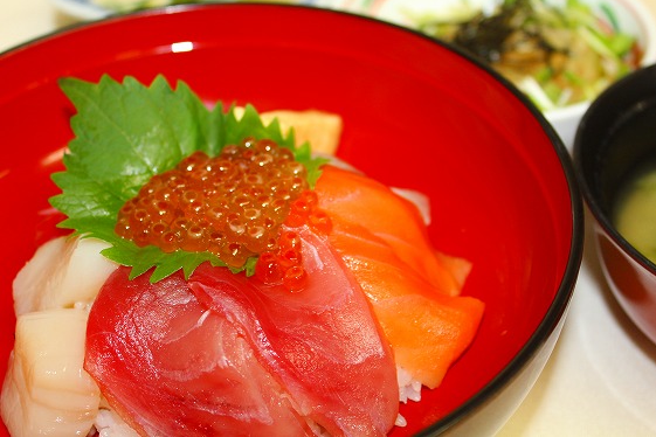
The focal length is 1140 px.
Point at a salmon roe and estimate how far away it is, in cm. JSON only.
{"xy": [229, 208], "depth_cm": 27.4}
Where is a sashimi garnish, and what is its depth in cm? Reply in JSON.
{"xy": [151, 151], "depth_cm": 30.5}
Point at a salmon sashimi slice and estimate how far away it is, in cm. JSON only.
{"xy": [396, 279], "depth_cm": 27.4}
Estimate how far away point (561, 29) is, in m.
0.420
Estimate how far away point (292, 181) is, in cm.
28.3
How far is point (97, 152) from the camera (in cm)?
30.2
